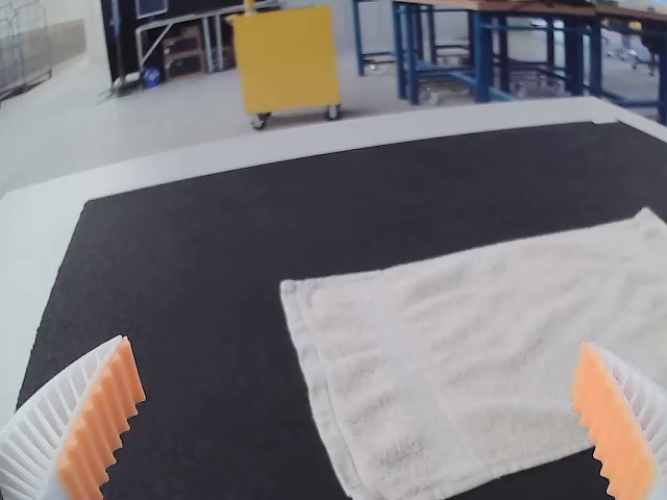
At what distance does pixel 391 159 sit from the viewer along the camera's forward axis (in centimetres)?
83.7

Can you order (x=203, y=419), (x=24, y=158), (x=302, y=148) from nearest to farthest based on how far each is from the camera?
1. (x=203, y=419)
2. (x=302, y=148)
3. (x=24, y=158)

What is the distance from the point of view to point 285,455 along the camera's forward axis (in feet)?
1.14

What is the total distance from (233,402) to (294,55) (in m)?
3.47

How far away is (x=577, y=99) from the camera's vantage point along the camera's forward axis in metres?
1.17

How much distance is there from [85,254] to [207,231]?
16.1 centimetres

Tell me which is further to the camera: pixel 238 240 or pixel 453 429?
pixel 238 240

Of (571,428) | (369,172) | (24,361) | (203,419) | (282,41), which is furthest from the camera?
(282,41)

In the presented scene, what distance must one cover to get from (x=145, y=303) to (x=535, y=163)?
1.852 ft

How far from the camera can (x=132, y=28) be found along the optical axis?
19.784ft

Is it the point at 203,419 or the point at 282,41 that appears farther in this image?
the point at 282,41

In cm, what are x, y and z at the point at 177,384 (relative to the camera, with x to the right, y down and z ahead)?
(-14.0, 9.6, 41.4)

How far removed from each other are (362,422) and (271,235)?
0.31 meters

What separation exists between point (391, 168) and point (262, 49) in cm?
303.9

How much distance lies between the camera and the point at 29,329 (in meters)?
0.49

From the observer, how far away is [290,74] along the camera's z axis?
3590mm

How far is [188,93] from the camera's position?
5.29 meters

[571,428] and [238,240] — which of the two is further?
[238,240]

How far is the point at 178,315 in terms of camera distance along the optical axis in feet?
1.65

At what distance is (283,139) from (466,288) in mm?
574

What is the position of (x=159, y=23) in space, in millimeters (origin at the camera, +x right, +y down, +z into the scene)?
(-2399, -2849, 5985)

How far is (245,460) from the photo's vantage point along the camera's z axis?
344mm

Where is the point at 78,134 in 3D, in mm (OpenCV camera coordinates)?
(-2498, -1116, 4439)
